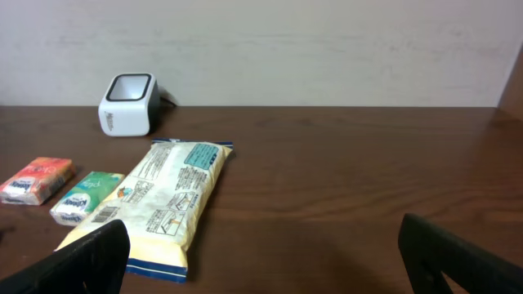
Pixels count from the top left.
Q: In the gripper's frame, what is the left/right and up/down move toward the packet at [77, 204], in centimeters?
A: Left by 20.8 cm and down by 11.4 cm
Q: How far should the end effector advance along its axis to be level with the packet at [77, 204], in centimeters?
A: 17.1 cm
